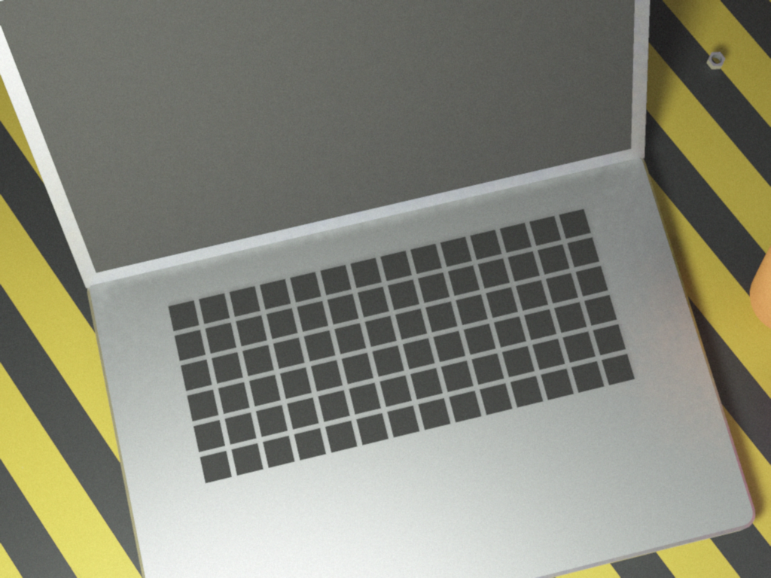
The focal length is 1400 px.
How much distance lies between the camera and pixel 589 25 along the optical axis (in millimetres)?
794

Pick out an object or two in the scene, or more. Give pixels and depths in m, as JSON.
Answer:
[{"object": "nut", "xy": [715, 56], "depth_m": 0.908}]

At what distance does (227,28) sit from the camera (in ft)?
2.439

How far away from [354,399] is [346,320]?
0.049 metres

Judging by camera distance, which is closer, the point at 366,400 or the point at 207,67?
the point at 207,67

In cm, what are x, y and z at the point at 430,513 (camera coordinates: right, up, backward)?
(2.6, -13.1, -81.8)

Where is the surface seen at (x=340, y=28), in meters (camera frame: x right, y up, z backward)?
(-0.024, 0.141, -0.759)

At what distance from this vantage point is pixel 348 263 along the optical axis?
0.860m

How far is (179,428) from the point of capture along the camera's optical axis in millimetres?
832

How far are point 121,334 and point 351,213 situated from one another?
0.158 m

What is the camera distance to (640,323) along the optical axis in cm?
84.9

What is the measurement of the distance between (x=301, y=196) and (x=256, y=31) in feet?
0.409

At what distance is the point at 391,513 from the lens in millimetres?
818

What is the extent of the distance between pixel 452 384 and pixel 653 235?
15.7 cm

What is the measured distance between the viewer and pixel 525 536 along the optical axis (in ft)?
2.673

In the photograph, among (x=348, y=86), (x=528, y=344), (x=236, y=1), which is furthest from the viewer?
(x=528, y=344)

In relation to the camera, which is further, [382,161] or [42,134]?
[382,161]

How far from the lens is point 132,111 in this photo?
0.769m
